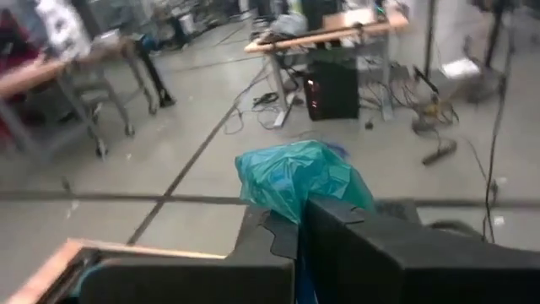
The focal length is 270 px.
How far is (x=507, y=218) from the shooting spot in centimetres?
150.5

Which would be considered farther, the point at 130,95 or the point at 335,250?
the point at 130,95

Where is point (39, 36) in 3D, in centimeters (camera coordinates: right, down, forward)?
(-269.0, -135.3, 313.3)

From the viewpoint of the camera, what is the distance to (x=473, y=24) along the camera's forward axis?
2513 millimetres

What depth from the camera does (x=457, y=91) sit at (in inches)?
98.34

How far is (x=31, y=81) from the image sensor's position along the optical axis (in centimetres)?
251.3

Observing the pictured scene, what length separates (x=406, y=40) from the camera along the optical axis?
2.710 meters

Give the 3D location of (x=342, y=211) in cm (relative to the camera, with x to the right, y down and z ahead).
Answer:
(2.1, 1.7, 7.9)

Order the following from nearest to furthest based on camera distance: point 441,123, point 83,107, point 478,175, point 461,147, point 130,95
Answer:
point 478,175
point 461,147
point 441,123
point 83,107
point 130,95

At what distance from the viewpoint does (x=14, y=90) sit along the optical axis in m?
2.405

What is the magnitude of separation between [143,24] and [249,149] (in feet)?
12.924

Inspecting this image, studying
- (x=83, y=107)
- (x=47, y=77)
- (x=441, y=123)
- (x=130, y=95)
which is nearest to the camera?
(x=441, y=123)

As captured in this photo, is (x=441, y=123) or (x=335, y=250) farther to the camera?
(x=441, y=123)

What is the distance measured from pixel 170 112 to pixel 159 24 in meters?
2.498

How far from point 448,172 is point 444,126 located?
1.927ft

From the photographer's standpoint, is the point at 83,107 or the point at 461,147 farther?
the point at 83,107

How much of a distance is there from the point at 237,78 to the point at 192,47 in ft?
7.051

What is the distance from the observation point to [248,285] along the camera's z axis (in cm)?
3.8

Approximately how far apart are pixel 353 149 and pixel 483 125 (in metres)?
1.053

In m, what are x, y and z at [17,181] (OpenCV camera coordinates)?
(-2.820, 0.317, 2.999)

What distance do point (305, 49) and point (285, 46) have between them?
0.277 metres

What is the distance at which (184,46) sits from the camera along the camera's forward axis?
5760mm

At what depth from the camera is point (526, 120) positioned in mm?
2114
